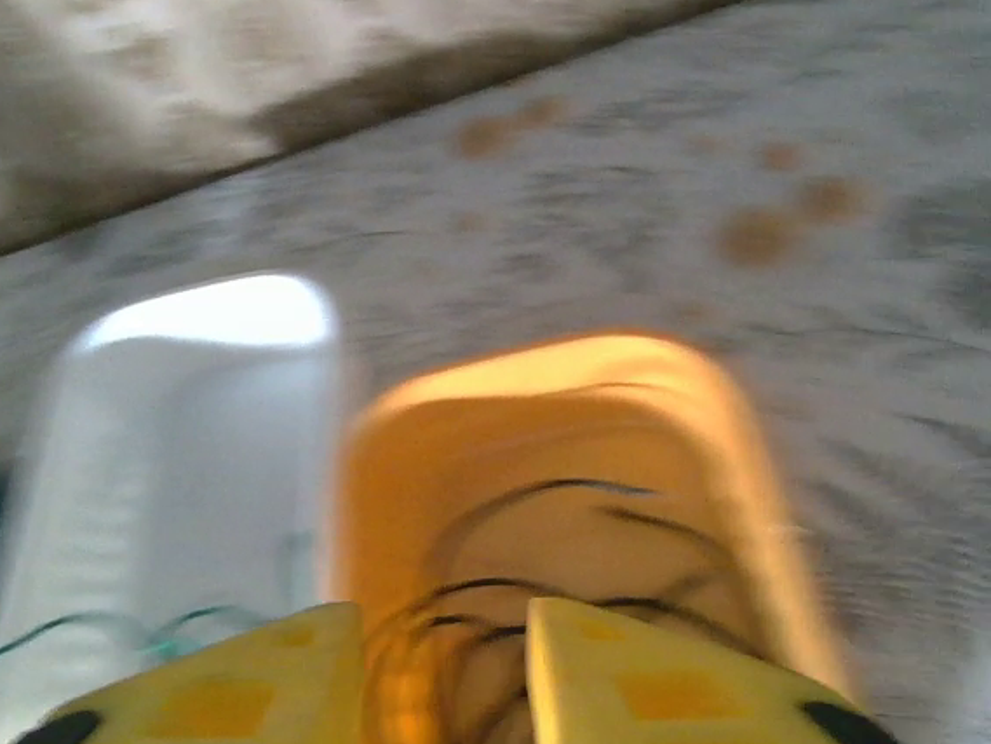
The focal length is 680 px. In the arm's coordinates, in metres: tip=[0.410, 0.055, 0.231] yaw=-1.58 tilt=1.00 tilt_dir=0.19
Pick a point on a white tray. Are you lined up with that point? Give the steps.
White tray: at (173, 490)
Spot straight below the gripper: (608, 721)
Offset right in the picture ≈ -0.221 m
Offset up in the picture ≈ 0.124 m
Picture right, in the arm's axes = (cos(yaw), sin(yaw)) = (cos(-1.58), sin(-1.58)) = (-0.009, -1.000)
Picture up, in the arm's axes = (-sin(yaw), cos(yaw)) = (1.000, -0.009)
Move = offset right * picture right + offset up * picture up = -0.221 * (-0.009, -1.000) + 0.124 * (1.000, -0.009) = (0.126, 0.220) m
Target = tip + move = (0.410, 0.055) + (0.126, 0.220) = (0.536, 0.275) m
Distance to move = sqrt(0.126^2 + 0.220^2) = 0.254 m
Lined up (within 0.02 m)? 0.254 >= 0.02, so no
